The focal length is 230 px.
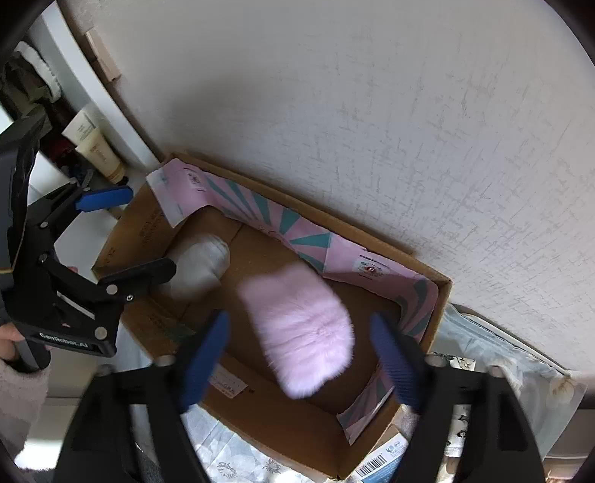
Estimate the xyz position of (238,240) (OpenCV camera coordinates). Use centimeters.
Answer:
(-6.7, -0.1, 26.1)

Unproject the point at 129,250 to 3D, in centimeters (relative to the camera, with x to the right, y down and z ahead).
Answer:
(-18.7, 0.8, 21.0)

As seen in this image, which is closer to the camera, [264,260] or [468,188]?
[468,188]

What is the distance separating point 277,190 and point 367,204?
6.7cm

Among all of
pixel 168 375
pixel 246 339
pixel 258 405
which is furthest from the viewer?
pixel 246 339

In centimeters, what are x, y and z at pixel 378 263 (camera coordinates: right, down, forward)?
(5.9, 1.6, 16.1)

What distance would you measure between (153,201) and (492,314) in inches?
15.20

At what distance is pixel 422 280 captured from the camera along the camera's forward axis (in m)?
0.150

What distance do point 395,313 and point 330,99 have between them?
0.627 ft

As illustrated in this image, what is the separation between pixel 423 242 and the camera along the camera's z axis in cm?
14.5

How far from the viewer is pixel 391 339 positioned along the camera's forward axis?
85 millimetres

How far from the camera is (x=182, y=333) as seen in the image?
21.6 cm

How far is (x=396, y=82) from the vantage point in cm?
6.7

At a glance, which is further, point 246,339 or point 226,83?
point 246,339

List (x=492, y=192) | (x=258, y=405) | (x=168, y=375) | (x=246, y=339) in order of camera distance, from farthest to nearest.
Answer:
(x=246, y=339) → (x=258, y=405) → (x=492, y=192) → (x=168, y=375)

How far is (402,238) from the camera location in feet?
0.503

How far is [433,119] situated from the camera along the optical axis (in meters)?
0.073

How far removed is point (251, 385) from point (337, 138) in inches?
8.77

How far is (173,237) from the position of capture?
0.267 meters

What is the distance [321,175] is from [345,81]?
0.214 ft

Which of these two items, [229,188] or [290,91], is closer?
[290,91]

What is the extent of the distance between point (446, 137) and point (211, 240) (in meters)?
0.249

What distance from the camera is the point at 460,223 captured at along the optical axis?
4.44 inches
